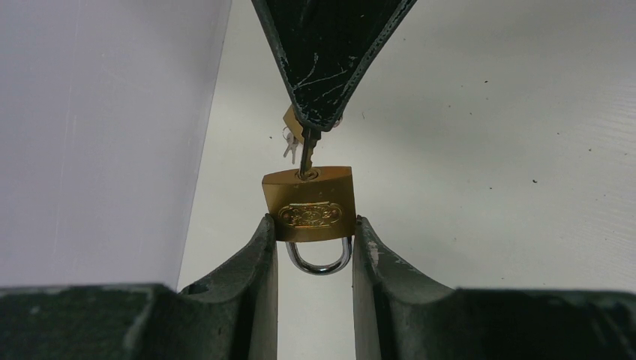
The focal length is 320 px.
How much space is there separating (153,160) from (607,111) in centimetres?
71.6

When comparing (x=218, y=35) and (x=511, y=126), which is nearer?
(x=511, y=126)

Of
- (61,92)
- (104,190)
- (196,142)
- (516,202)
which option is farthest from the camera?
(196,142)

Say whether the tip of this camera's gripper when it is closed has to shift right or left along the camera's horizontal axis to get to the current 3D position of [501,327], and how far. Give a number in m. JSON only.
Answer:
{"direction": "right", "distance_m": 0.019}

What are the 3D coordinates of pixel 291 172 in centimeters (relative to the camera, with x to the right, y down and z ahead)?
(-1.3, -0.4, 13.5)

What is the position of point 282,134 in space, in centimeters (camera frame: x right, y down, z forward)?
(-6.7, -7.7, 53.7)

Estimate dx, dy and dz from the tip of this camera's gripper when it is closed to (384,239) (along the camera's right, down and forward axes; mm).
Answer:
(78, 54, 256)

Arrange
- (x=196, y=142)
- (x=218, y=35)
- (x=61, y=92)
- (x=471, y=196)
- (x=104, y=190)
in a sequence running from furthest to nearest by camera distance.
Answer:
(x=196, y=142) > (x=218, y=35) > (x=104, y=190) > (x=61, y=92) > (x=471, y=196)

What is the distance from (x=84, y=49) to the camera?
1.765ft

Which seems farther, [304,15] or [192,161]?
[192,161]

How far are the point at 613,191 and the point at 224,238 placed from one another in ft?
1.92

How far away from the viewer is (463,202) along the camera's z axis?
0.34 m

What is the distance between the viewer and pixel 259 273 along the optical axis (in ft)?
0.28

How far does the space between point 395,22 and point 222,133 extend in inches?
24.09

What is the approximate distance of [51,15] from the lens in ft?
1.64

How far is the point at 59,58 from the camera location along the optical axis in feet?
1.71

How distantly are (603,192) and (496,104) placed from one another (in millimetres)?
119

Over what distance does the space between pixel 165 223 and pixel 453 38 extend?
677mm

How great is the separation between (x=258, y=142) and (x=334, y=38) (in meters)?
0.50

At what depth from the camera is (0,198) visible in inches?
20.71

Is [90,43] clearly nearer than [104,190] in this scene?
Yes

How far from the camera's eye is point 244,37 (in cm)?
61.4

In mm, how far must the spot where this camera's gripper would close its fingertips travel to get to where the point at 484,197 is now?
246

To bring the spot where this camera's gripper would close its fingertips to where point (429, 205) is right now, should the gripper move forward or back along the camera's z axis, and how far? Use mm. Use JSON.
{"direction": "forward", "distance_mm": 219}

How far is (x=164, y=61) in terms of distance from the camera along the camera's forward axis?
2.057 ft

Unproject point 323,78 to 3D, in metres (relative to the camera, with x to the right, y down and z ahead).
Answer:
(0.000, -0.033, 0.103)

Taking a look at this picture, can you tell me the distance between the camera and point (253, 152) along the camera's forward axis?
1.924 ft
